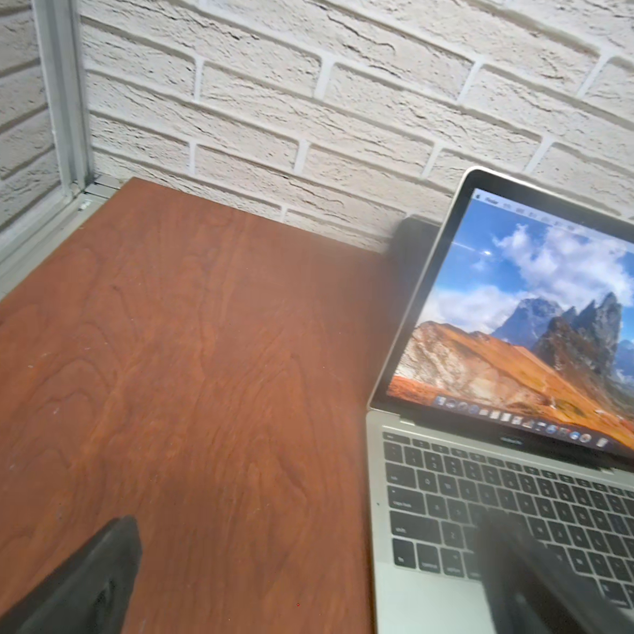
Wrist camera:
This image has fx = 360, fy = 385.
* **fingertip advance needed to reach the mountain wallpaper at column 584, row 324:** 0.210 meters
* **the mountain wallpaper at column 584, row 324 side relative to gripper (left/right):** Right
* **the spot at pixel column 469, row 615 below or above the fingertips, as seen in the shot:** Below
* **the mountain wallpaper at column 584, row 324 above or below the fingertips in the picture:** Above
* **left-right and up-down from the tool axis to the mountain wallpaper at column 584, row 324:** Right: 0.233 meters, down: 0.052 meters
